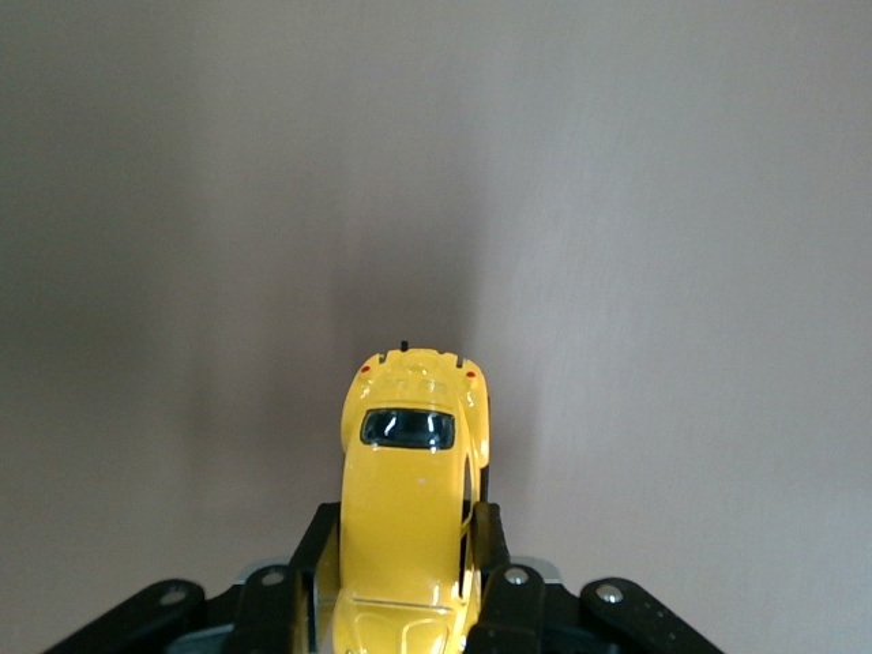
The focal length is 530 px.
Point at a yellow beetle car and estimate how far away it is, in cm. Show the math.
Location: (416, 418)
Edge pixels: (342, 497), (476, 502)
Size in pixels = √((476 − 342)² + (502 − 497)²) = 134 px
Actual size ≈ 3.8 cm
Depth = focal length × actual size ÷ size in pixels = 530 × 3.8 ÷ 134 = 15.0 cm
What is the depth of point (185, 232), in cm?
19.9
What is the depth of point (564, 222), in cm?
19.4
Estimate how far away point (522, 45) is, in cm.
18.9
